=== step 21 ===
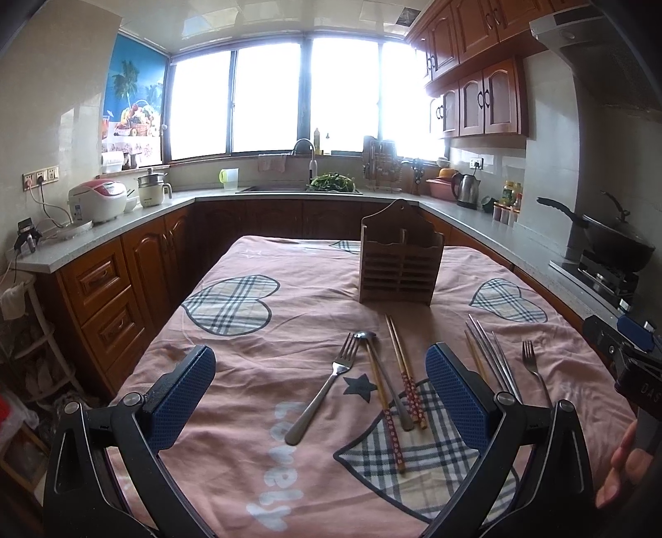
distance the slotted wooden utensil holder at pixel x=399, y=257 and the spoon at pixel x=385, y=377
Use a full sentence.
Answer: The vector from the slotted wooden utensil holder at pixel x=399, y=257 to the spoon at pixel x=385, y=377 has a length of 0.212 meters.
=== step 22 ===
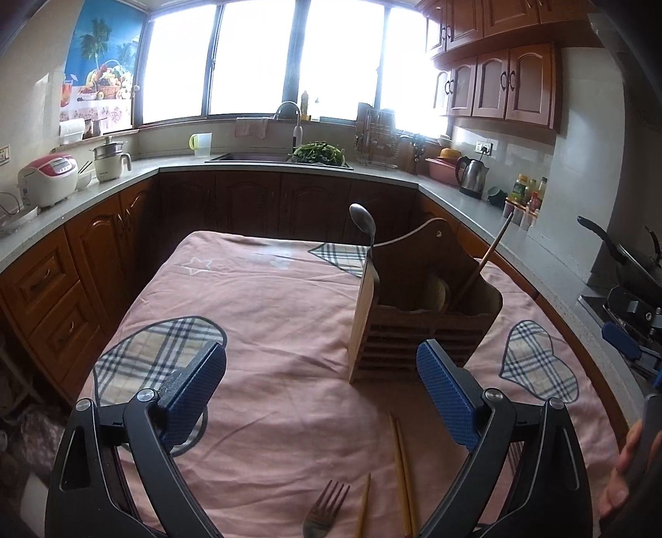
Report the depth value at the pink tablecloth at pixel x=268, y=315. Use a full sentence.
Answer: The photo places the pink tablecloth at pixel x=268, y=315 at a depth of 0.356 meters.
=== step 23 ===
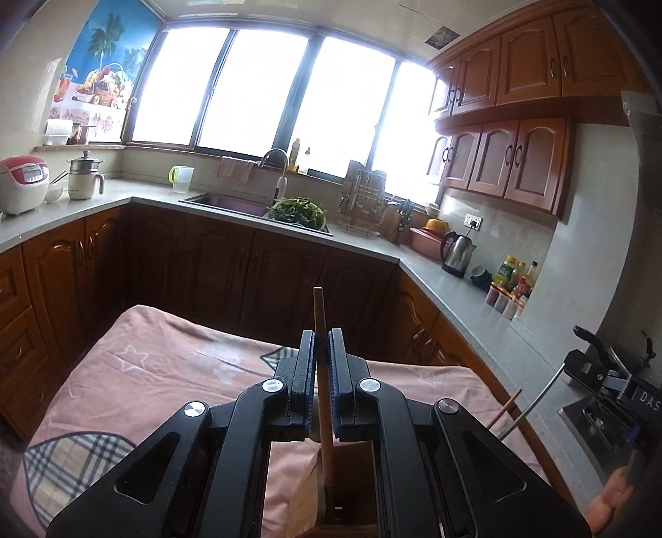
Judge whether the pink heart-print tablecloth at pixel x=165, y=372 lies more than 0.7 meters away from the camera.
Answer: No.
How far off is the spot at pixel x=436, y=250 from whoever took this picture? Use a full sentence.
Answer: The depth of the spot at pixel x=436, y=250 is 1.468 meters.
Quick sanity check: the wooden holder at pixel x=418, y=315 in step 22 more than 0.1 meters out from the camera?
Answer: Yes.
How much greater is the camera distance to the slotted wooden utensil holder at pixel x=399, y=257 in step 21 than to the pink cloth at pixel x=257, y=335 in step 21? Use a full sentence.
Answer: Along the optical axis, the slotted wooden utensil holder at pixel x=399, y=257 in step 21 is offset behind the pink cloth at pixel x=257, y=335 in step 21 by 0.067 meters.
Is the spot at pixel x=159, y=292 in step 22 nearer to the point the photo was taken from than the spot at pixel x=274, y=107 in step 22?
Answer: Yes.
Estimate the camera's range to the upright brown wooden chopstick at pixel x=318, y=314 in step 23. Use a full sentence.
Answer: The z-distance from the camera to the upright brown wooden chopstick at pixel x=318, y=314 in step 23 is 0.127 meters.
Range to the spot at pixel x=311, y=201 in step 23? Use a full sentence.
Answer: The estimated depth of the spot at pixel x=311, y=201 in step 23 from the camera is 1.631 meters.
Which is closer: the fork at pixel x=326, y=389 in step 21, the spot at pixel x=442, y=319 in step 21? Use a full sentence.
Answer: Comparing the fork at pixel x=326, y=389 in step 21 and the spot at pixel x=442, y=319 in step 21, the smaller distance from the camera belongs to the fork at pixel x=326, y=389 in step 21.
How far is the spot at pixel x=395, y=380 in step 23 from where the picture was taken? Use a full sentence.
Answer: Relative to the camera, the spot at pixel x=395, y=380 in step 23 sits at a depth of 0.457 meters.
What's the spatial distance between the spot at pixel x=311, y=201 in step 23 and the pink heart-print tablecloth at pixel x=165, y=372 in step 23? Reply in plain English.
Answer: Straight-line distance, the spot at pixel x=311, y=201 in step 23 to the pink heart-print tablecloth at pixel x=165, y=372 in step 23: 1.463 meters.
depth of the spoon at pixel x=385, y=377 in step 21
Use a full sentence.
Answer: From the lens, the spoon at pixel x=385, y=377 in step 21 is about 0.292 meters away.
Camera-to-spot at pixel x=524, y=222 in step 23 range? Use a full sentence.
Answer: The distance between the lens and the spot at pixel x=524, y=222 in step 23 is 0.994 meters.
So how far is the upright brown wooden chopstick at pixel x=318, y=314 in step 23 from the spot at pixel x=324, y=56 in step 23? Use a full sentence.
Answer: In the real scene, the upright brown wooden chopstick at pixel x=318, y=314 in step 23 and the spot at pixel x=324, y=56 in step 23 are separated by 2.116 meters, point to point.
